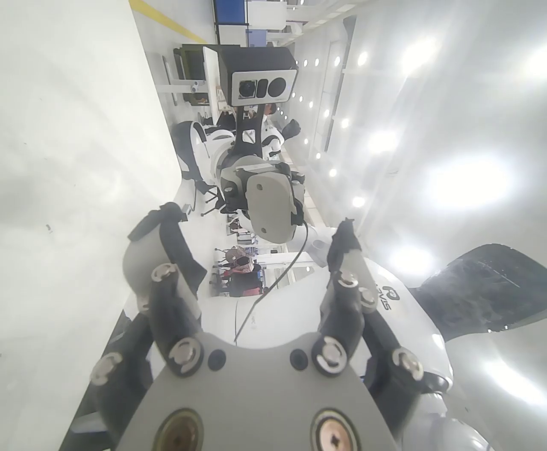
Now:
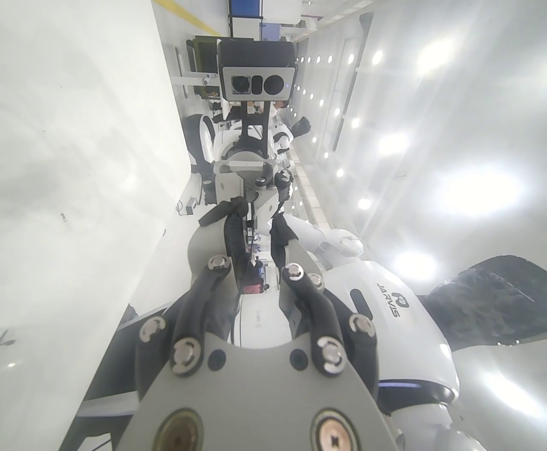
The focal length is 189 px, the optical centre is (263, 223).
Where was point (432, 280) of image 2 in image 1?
[427, 273]
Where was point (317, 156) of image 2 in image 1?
[310, 157]
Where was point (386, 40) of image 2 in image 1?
[370, 42]
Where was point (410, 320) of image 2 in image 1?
[402, 312]
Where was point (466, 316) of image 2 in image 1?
[456, 305]
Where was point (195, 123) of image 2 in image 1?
[186, 130]
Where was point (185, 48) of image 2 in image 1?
[172, 57]
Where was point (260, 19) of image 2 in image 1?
[246, 26]
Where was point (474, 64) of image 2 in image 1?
[456, 61]
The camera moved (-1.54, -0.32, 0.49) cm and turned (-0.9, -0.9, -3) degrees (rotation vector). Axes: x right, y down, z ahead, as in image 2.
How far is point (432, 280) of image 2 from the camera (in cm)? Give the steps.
Match in image 1: (427, 273)
Lens distortion: small
With the camera's turn undone = (427, 273) rotated by (0.9, 0.9, 3) degrees = (429, 279)
Shift in x = 429 − 432 = -3 px, too small to triangulate
Depth ≈ 378.2 cm
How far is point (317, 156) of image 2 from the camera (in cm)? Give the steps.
Match in image 1: (310, 157)
Lens distortion: small
With the camera's turn undone = (310, 157) rotated by (0.9, 0.9, 3) degrees = (317, 156)
Shift in x = 317 − 317 = 0 px, too small to triangulate
Depth ≈ 637.0 cm
